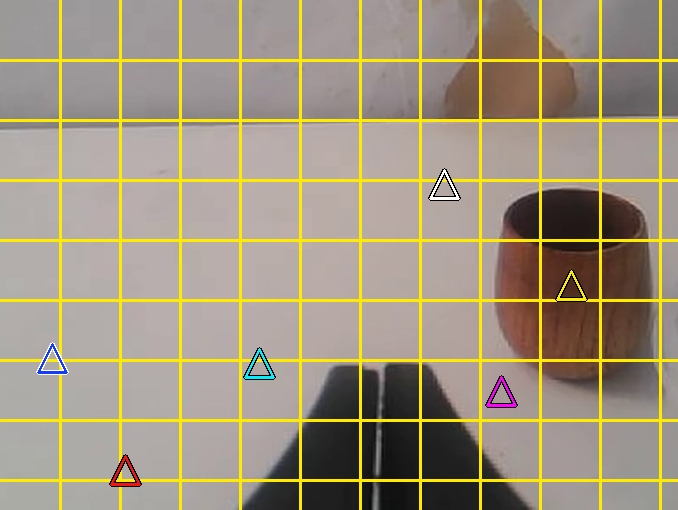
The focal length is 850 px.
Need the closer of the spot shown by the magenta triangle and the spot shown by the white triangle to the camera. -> the spot shown by the magenta triangle
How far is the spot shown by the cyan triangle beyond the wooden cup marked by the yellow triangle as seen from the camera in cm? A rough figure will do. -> 7 cm
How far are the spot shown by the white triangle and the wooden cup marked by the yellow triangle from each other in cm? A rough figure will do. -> 23 cm
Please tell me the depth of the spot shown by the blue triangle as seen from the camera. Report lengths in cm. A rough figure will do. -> 47 cm
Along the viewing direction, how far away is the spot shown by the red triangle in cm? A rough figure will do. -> 40 cm
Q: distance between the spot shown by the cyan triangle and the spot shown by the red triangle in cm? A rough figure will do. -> 8 cm
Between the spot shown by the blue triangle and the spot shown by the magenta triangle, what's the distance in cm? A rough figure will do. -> 24 cm
